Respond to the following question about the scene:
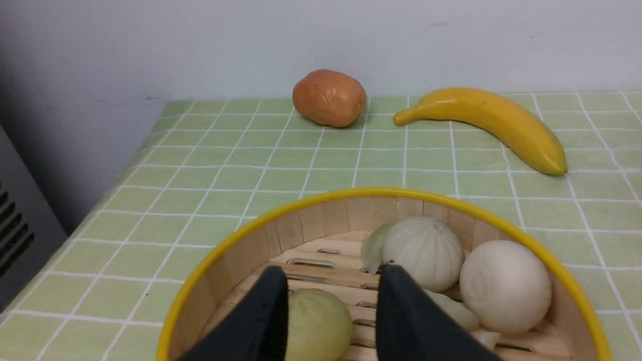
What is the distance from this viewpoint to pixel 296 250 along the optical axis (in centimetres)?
34.8

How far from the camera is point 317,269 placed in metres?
0.330

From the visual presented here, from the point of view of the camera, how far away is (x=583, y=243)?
1.077ft

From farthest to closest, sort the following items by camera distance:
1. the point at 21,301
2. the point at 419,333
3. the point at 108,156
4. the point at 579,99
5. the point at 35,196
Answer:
the point at 108,156
the point at 35,196
the point at 579,99
the point at 21,301
the point at 419,333

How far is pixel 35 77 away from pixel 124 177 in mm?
248

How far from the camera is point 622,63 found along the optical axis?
0.493 m

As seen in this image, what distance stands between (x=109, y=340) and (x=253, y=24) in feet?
1.180

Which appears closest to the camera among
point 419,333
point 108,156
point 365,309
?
point 419,333

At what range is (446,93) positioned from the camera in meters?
0.481

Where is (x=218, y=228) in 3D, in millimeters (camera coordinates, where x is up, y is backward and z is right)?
(-36, -381, -88)

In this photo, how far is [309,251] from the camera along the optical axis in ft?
1.135

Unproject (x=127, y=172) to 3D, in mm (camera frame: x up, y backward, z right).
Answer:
(14, -463, -200)

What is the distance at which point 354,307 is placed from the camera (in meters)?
0.299

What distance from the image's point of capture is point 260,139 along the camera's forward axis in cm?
49.2

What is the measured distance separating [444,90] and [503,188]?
0.147 meters

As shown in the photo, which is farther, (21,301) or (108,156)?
(108,156)

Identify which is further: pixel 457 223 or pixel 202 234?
pixel 202 234

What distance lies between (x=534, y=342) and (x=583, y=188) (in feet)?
0.556

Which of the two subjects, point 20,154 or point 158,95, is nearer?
point 158,95

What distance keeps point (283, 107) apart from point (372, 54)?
0.400 ft

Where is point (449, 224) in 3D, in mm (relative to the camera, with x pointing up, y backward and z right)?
(-27, -314, 88)

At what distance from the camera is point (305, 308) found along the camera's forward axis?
24.2cm

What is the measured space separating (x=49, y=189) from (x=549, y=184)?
2.282ft
